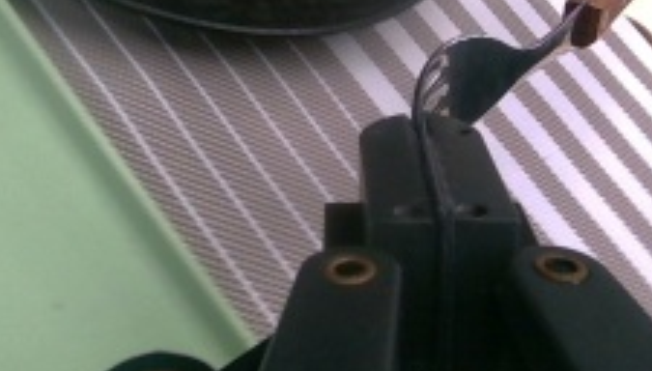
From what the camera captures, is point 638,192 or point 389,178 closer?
point 389,178

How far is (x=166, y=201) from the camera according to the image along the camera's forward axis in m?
0.181

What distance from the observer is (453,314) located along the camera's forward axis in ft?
0.275

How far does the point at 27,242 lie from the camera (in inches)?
6.46

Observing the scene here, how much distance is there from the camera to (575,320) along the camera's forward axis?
0.065 m

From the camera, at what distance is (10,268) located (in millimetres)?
161

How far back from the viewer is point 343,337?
6.5 centimetres

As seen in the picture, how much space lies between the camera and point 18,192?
16.7 centimetres

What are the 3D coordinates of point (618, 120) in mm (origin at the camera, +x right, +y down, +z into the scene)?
(125, -28, 261)

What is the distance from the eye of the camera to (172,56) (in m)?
0.199

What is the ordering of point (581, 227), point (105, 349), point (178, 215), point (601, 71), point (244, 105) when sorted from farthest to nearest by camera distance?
point (601, 71) > point (581, 227) > point (244, 105) > point (178, 215) > point (105, 349)

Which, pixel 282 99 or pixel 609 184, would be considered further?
pixel 609 184

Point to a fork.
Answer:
(496, 53)

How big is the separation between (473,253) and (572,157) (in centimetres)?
17.8

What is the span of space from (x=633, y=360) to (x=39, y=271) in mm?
144

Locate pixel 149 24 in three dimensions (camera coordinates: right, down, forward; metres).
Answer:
(-0.057, -0.052, 0.202)

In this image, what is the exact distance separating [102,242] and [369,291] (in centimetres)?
11.6

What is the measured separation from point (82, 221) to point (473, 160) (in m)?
0.110
